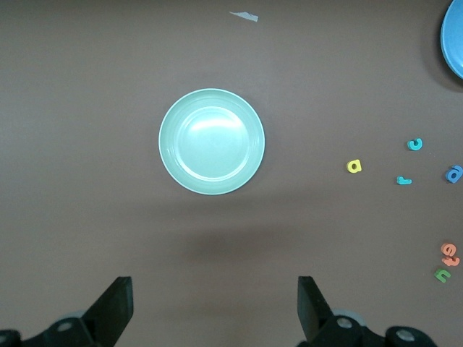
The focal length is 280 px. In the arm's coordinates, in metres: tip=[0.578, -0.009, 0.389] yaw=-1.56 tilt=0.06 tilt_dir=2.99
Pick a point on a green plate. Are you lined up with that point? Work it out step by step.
Green plate: pixel (211, 133)
Going straight down, the gripper lands at: (230, 180)
Offset right in the picture ≈ -0.034 m
Offset up in the picture ≈ 0.090 m
Picture right, in the arm's axes = (cos(yaw), sin(yaw)) = (cos(-1.56), sin(-1.56)) = (0.011, -1.000)
Picture up, in the arm's axes = (-sin(yaw), cos(yaw)) = (1.000, 0.011)
Move = offset right · picture right + offset up · picture up = -0.034 · (0.011, -1.000) + 0.090 · (1.000, 0.011) = (0.090, 0.035) m
Target = tip + move = (0.578, -0.009) + (0.090, 0.035) = (0.668, 0.026) m
Distance to move = √(0.090² + 0.035²) = 0.097 m
Lined up (within 0.02 m)? 0.097 ≥ 0.02, so no
